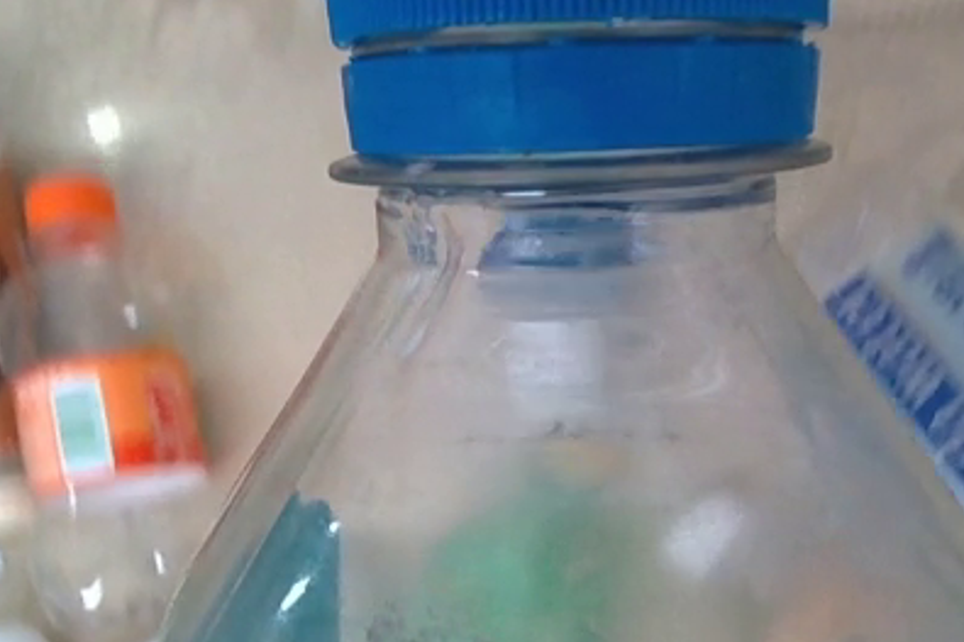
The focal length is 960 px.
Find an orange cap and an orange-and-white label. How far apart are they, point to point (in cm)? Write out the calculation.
Orange cap: pixel (64, 198), depth ≈ 34.0 cm
Orange-and-white label: pixel (103, 418), depth ≈ 31.4 cm
Difference across the image ≈ 8.3 cm
Depth difference = 34.0 - 31.4 = 2.6 cm
Total distance = sqrt(difference across the image^2 + depth difference^2) = sqrt(8.3^2 + 2.6^2) = 8.7 cm
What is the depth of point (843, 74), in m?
0.330
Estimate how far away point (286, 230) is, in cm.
36.7
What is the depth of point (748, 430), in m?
0.062
